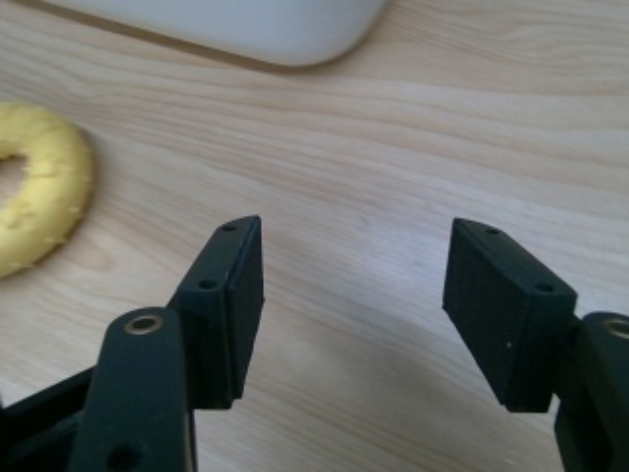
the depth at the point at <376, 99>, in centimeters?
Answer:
Estimated at 17 cm.
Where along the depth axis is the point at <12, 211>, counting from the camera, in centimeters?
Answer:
Its depth is about 13 cm.
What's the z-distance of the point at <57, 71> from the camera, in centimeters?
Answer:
I'd estimate 19 cm.
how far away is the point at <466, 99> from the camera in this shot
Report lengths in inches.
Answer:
Looks like 6 in.
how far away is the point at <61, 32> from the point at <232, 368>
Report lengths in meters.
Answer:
Somewhere around 0.20 m.
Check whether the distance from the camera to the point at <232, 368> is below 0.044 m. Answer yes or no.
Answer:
no
